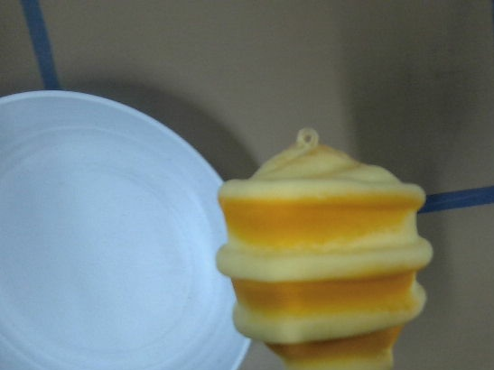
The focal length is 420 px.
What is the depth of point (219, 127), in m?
0.23
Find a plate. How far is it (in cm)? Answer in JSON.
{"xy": [121, 340], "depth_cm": 26.7}
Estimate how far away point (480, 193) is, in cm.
23.7
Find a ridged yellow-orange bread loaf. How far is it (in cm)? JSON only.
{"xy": [323, 253], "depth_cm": 10.3}
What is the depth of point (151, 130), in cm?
21.5
